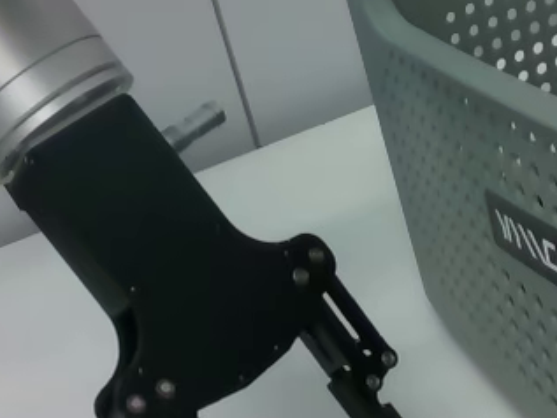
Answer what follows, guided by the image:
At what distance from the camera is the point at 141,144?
0.318m

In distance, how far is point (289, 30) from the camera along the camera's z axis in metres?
0.711

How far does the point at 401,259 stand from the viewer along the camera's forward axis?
1.766 feet

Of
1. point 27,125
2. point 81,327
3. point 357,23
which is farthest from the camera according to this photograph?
point 81,327

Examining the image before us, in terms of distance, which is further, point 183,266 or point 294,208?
point 294,208

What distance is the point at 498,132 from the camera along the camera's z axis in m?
0.318

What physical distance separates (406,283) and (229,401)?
10.7 centimetres

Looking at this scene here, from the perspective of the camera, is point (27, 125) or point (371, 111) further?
point (371, 111)

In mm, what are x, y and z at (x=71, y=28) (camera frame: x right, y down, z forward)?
(-61, -53, 314)

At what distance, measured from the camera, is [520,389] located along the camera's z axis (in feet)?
1.281

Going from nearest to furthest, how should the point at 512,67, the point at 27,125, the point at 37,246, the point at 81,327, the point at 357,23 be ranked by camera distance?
1. the point at 27,125
2. the point at 357,23
3. the point at 512,67
4. the point at 81,327
5. the point at 37,246

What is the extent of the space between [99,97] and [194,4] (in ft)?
1.257

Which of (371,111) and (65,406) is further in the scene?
(371,111)

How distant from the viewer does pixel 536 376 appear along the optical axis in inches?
14.49

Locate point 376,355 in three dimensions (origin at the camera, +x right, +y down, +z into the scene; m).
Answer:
(0.034, 0.051, 0.366)

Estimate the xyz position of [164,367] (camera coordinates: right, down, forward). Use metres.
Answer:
(-0.034, 0.047, 0.315)

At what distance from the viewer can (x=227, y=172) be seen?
0.689 m

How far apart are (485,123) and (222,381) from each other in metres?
0.112

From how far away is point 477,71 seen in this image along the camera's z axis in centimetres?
31.3

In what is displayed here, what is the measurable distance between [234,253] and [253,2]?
0.396m

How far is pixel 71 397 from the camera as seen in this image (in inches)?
20.20

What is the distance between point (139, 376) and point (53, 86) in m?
0.087

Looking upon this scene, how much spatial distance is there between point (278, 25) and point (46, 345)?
271 mm
